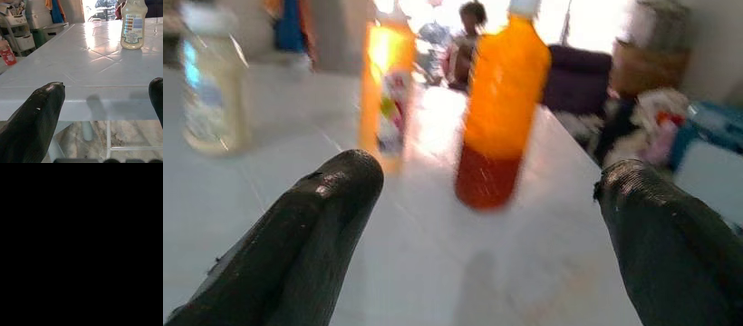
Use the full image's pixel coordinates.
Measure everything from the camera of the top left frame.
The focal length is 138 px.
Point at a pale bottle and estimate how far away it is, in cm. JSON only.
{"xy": [133, 24], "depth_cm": 32.2}
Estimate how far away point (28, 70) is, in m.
0.293
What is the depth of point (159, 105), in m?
0.087
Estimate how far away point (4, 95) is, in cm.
21.0
